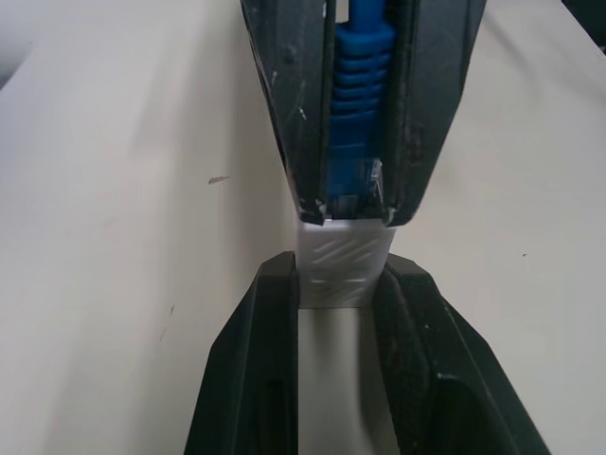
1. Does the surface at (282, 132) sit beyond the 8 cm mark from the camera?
No.
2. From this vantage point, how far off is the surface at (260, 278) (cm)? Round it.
8 cm.
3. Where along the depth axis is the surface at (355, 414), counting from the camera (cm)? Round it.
8 cm.
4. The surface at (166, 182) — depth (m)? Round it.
0.13 m.
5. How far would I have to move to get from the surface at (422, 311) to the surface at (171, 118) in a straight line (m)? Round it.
0.12 m.
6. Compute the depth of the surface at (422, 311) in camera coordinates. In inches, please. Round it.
3 in.
